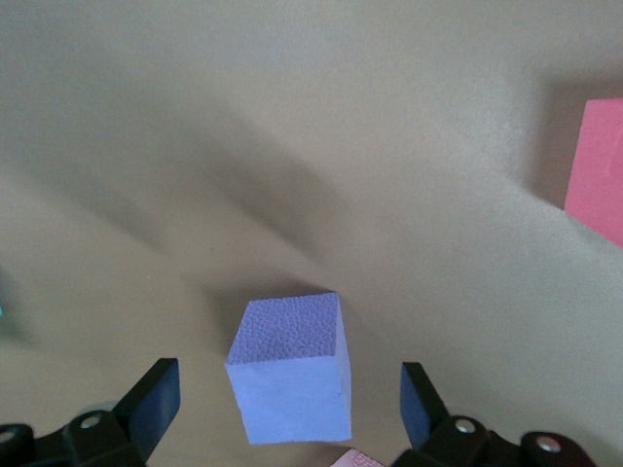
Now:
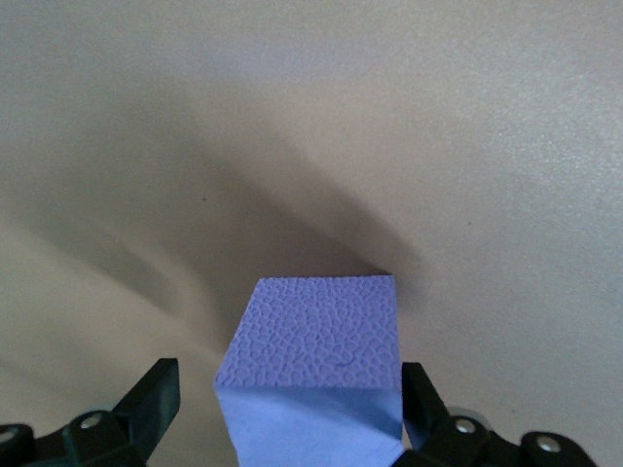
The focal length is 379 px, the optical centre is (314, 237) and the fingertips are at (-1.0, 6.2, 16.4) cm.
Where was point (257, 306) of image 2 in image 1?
[249, 319]
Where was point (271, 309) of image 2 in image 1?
[258, 320]
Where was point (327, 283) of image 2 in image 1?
[294, 300]
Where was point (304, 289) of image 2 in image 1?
[279, 305]
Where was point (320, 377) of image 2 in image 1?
[289, 354]
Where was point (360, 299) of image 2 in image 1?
[315, 308]
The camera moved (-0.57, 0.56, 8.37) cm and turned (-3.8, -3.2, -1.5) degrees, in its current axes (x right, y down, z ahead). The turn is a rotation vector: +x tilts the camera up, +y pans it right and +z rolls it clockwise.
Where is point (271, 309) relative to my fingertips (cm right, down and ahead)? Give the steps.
Same point in image 1: (258, 320)
Lens distortion: small
Without the rotation = (258, 320) rotated by (3.8, 3.2, 1.5) degrees = (278, 292)
Shift in y = 292 − 309 = -17 px
Pixels from centre = 292 − 237 = 55 px
Depth = (focal length × move down − pixels from centre × move ahead) ÷ shift = (379 × 0.56 − 55 × 8.37) ÷ (-17) = (212.24 − 460.35) ÷ (-17) = -248.11 ÷ (-17) = 14.6 cm
Right of the camera = (x − centre x) × depth ÷ focal length = (271 − 314) × 14.6 ÷ 379 = -1.7 cm
Down from the camera = (y − centre y) × depth ÷ focal length = (309 − 237) × 14.6 ÷ 379 = 2.8 cm
Offset = (right, down, depth) − fingertips = (-1.7, 2.8, 14.6) − (-1.0, 6.2, 16.4) = (-0.7, -3.4, -1.8) cm
Would closing now pinch that exact spot? no
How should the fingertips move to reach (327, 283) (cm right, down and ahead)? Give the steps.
Same point in image 1: (294, 300)
Lens distortion: small
Without the rotation = (294, 300) rotated by (3.8, 3.2, 1.5) degrees = (314, 274)
Shift in x = 314 − 327 = -13 px
Pixels from centre = 314 − 314 = 0 px
Depth = (focal length × move right − pixels from centre × move ahead) ÷ shift = (379 × (-0.57) − 0 × 8.37) ÷ (-13) = (-216.03 − 0) ÷ (-13) = -216.03 ÷ (-13) = 16.6 cm
Right of the camera = (x − centre x) × depth ÷ focal length = (327 − 314) × 16.6 ÷ 379 = 0.6 cm
Down from the camera = (y − centre y) × depth ÷ focal length = (283 − 237) × 16.6 ÷ 379 = 2.0 cm
Offset = (right, down, depth) − fingertips = (0.6, 2.0, 16.6) − (-1.0, 6.2, 16.4) = (1.6, -4.2, 0.2) cm
Would closing now pinch that exact spot? no
